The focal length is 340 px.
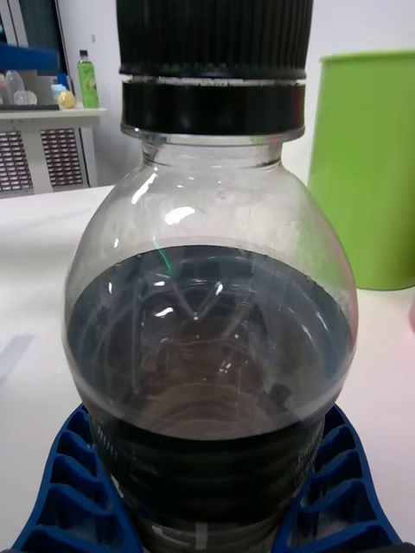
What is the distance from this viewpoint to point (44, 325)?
12.53 inches

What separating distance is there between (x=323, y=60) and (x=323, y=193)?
12.7cm

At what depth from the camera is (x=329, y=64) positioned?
31.5 centimetres

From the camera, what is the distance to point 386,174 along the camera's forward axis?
30.9 centimetres

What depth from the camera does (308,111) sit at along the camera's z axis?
0.571 m

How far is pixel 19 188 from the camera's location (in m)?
2.941

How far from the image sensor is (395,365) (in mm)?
270

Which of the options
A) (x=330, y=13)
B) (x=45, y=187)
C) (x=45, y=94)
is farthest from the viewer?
(x=45, y=94)

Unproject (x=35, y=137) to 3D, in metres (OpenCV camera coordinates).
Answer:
(-0.661, -0.556, 1.324)

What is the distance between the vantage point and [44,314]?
335mm

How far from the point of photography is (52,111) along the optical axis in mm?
1243

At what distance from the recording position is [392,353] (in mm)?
282

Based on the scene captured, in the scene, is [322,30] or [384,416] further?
[322,30]

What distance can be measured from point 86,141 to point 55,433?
119.72 inches

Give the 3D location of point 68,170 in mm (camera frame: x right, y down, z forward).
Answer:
(-1260, -1012, 3151)

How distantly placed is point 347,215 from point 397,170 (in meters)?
0.060

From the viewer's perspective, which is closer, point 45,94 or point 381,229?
point 381,229

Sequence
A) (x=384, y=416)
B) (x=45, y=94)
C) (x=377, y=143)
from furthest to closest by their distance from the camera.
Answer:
1. (x=45, y=94)
2. (x=377, y=143)
3. (x=384, y=416)

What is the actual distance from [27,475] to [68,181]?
11.063 ft

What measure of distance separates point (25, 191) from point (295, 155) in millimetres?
2925

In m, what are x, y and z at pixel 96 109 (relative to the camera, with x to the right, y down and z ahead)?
(-0.423, -0.669, 1.326)

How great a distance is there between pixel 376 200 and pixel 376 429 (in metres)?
0.210

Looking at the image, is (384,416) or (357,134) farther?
(357,134)
